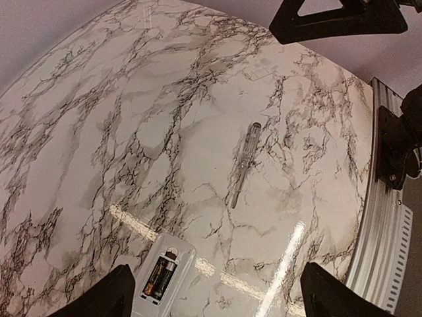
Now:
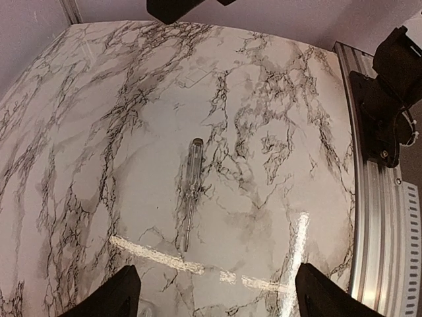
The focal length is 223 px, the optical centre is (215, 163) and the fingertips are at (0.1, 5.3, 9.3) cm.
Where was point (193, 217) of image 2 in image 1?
[243, 183]
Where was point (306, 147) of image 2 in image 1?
[336, 154]
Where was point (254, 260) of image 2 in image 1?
[284, 229]
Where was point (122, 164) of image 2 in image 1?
[189, 126]
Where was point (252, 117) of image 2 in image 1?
[299, 119]
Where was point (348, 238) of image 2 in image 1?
[353, 233]
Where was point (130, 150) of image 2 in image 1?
[198, 116]
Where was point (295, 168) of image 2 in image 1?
[324, 167]
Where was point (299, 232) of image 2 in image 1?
[319, 216]
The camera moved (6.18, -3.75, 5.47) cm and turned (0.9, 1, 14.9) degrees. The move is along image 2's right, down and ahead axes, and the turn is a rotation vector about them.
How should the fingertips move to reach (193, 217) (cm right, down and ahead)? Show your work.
Match in image 1: (243, 183)
Lens distortion: small
With the camera's turn undone = (243, 183) rotated by (-0.9, -1, -14.9) degrees = (244, 179)
Disparity in x = 244 - 193 = 51 px
Pixels from centre = 244 - 215 = 29 px
Depth = (focal length * move right - pixels from centre * move ahead) / disparity = (223 * 6.18 - 29 * 5.47) / 51 = (1378.14 - 158.63) / 51 = 1219.51 / 51 = 23.9 cm
Right of the camera = (x - centre x) * depth / focal length = (193 - 215) * 23.9 / 223 = -2.4 cm
Down from the camera = (y - centre y) * depth / focal length = (217 - 163) * 23.9 / 223 = 5.8 cm
From the fingertips = (right, down, depth) - fingertips = (-2.4, 5.8, 23.9) - (0.1, 5.3, 9.3) = (-2.5, 0.5, 14.6) cm
Between the fingers? no
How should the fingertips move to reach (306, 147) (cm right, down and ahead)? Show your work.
Match in image 1: (336, 154)
Lens distortion: too large to triangulate
Depth ~ 27.9 cm
Right of the camera ~ 12.2 cm
Down from the camera ~ -2.1 cm
From the fingertips = (right, down, depth) - fingertips = (12.2, -2.1, 27.9) - (0.1, 5.3, 9.3) = (12.1, -7.4, 18.6) cm
Between the fingers? no
